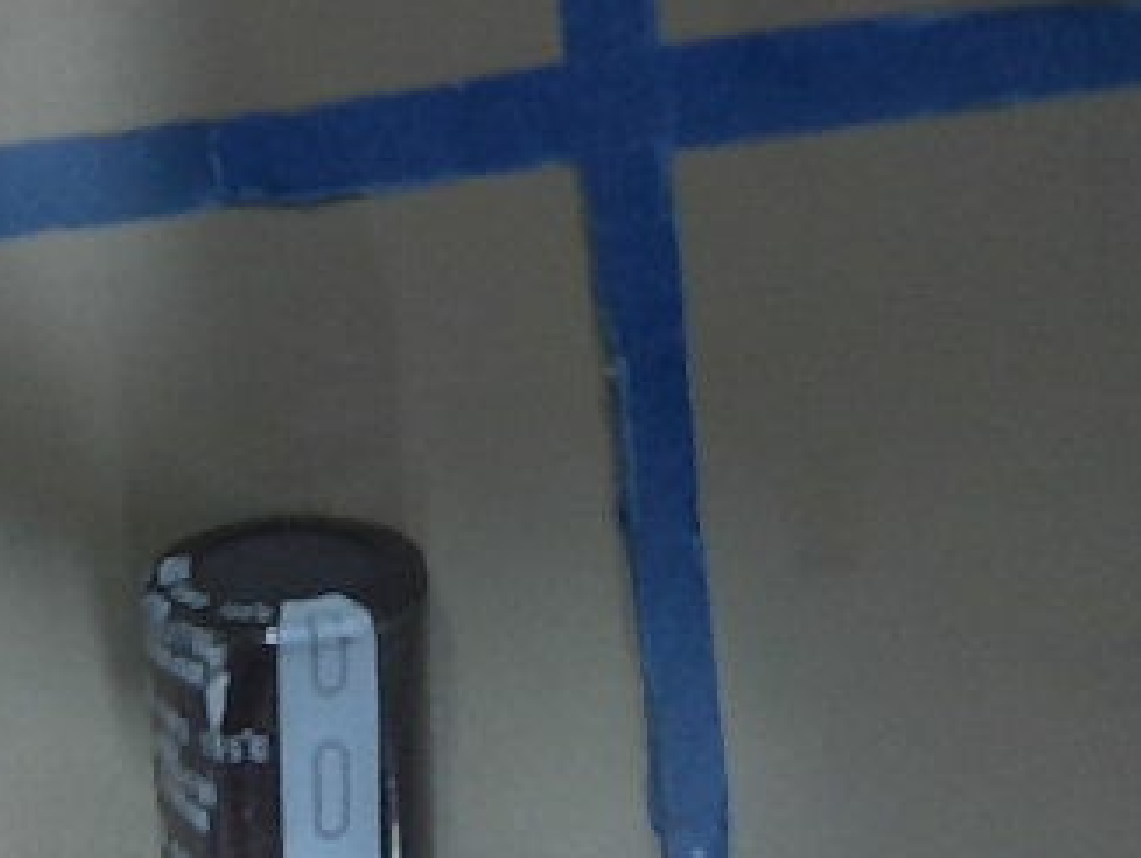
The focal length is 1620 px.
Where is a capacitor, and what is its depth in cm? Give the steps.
Position in the image: (285, 625)
Opposite edges: (157, 798), (423, 791)
Apparent size = sqrt((423 - 157)**2 + (798 - 791)**2) = 266 px
Actual size ~ 2.8 cm
Depth = focal length * actual size / apparent size = 1620 * 2.8 / 266 = 17.1 cm
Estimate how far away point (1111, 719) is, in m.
0.190
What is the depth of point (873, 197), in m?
0.173
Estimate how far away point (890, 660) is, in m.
0.188
